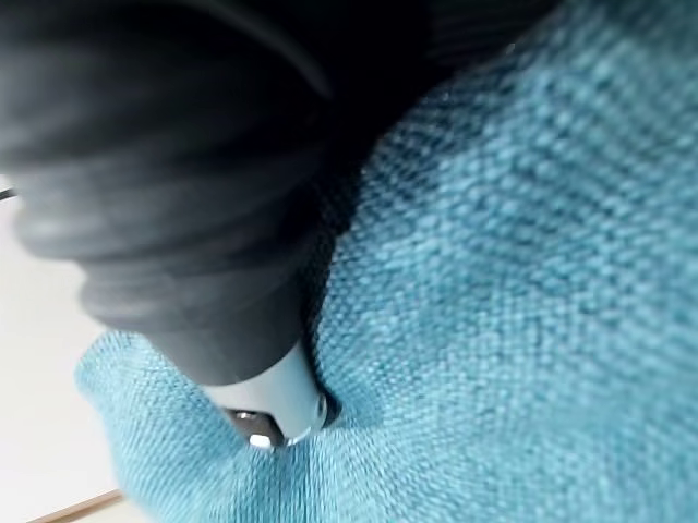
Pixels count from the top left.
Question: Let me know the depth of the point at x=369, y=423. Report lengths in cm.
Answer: Roughly 7.8 cm.

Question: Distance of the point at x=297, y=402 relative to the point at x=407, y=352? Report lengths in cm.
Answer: Roughly 2.9 cm.

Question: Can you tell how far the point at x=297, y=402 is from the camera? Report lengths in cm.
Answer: Roughly 7.6 cm.

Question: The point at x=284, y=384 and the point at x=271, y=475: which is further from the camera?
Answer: The point at x=271, y=475.

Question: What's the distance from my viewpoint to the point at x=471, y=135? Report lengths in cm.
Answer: Roughly 4.9 cm.

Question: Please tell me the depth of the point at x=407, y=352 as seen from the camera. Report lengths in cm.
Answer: Roughly 6.4 cm.

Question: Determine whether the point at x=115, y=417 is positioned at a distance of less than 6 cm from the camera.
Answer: No.

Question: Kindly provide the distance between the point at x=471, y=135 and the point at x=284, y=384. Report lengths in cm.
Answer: Roughly 5.9 cm.

